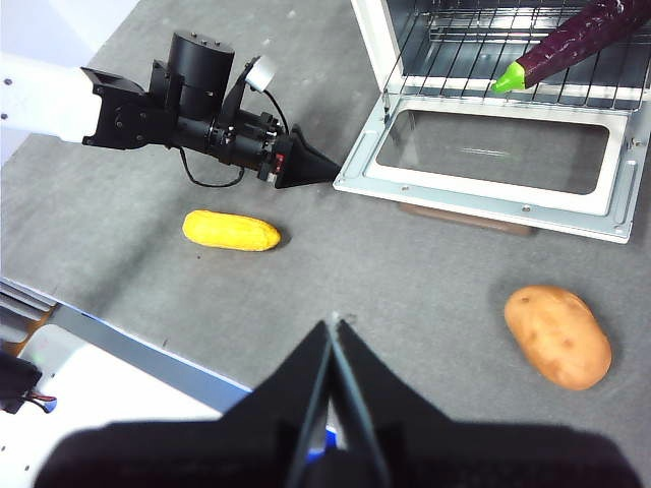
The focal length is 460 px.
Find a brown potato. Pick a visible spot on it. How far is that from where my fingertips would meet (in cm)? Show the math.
Where the fingertips would meet: pixel (333, 330), depth ≈ 13.4 cm
Brown potato: pixel (558, 334), depth ≈ 35.6 cm
Ahead = object depth - fingertip depth = 35.6 - 13.4 = 22.2 cm
Right of the fingertips ≈ 17.4 cm
Down from the fingertips ≈ 4.6 cm
Distance = sqrt(ahead^2 + right^2 + down^2) = sqrt(22.2^2 + 17.4^2 + 4.6^2) = 28.6 cm
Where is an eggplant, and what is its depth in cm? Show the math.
Location: (580, 40)
Opposite edges: (560, 25), (580, 61)
Span in pixels = sqrt((580 - 560)^2 + (61 - 25)^2) = 41 px
Real span ≈ 3.9 cm
Depth = focal length * real span / span in pixels = 460 * 3.9 / 41 = 43.8 cm
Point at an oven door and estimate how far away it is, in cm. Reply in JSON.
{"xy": [497, 164], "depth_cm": 51.7}
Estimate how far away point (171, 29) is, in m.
0.894
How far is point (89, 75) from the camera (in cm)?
39.6
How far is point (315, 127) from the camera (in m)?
0.639
